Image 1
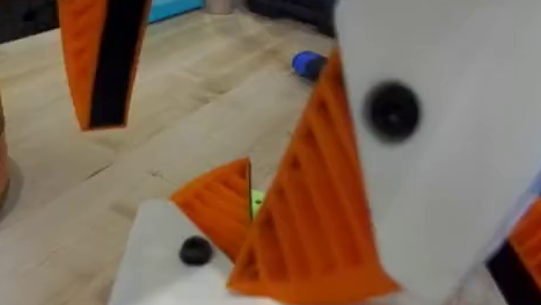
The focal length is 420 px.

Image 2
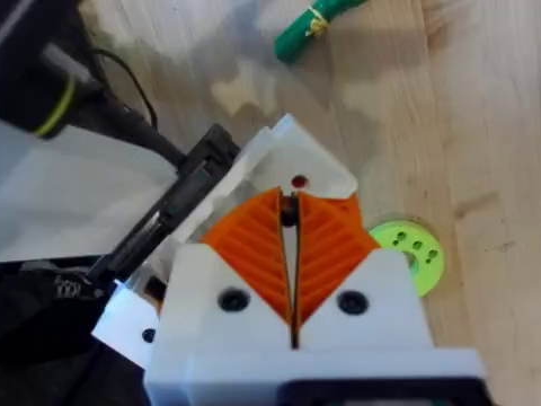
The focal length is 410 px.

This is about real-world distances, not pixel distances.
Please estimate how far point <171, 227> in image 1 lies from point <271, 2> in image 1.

About 31.9 inches.

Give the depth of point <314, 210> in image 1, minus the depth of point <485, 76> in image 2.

-11.4 inches.

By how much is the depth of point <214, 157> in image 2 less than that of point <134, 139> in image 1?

9.7 inches.

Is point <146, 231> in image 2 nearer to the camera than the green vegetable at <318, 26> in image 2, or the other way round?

Point <146, 231> in image 2.

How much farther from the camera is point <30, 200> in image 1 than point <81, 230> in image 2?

7.2 inches.

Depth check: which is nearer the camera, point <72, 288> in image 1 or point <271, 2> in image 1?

Point <72, 288> in image 1.

